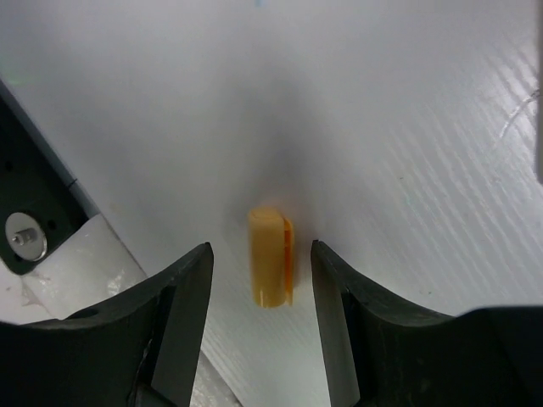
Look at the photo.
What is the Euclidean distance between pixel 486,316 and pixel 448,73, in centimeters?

11

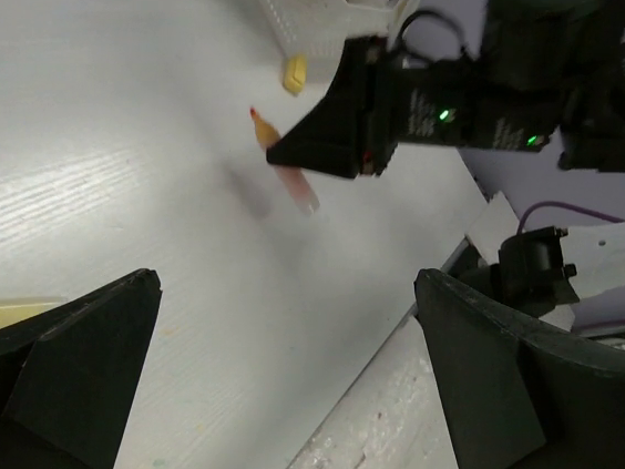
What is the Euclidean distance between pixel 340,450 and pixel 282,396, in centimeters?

7

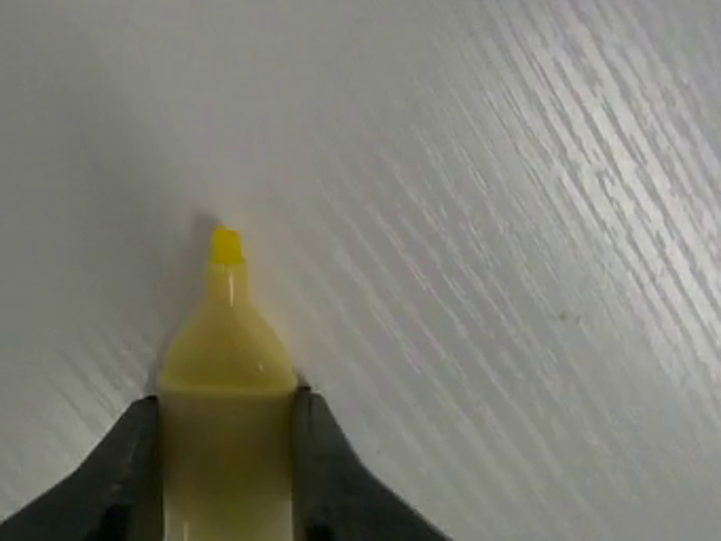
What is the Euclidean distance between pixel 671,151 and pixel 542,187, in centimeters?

2

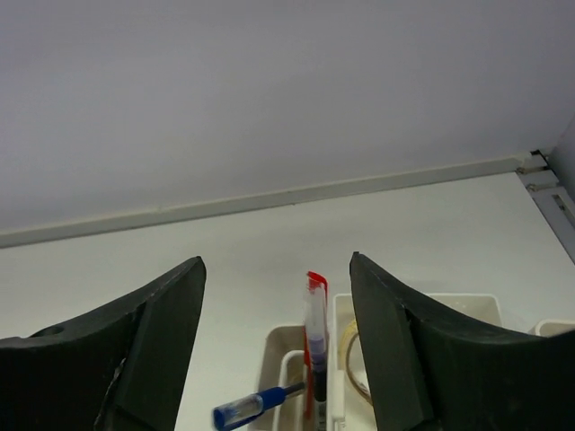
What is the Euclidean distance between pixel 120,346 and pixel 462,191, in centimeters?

46

